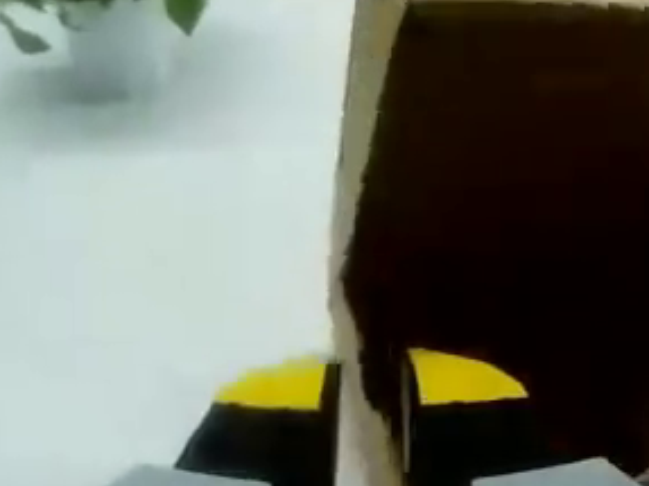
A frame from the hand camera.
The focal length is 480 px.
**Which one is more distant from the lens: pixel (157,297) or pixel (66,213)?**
pixel (66,213)

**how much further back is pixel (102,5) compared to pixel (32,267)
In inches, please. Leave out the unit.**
3.4

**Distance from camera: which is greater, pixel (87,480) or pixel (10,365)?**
pixel (10,365)

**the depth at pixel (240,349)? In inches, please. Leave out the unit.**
11.6

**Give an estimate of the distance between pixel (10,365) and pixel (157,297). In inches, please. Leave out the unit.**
4.8

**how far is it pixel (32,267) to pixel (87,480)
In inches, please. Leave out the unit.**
7.2

